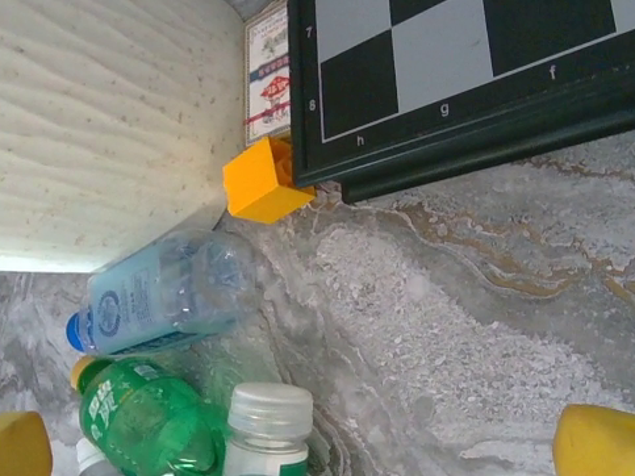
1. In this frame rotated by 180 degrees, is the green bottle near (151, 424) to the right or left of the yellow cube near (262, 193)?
right
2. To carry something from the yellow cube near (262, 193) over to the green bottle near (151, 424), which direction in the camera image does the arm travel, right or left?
left
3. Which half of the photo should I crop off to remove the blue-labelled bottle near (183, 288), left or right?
left
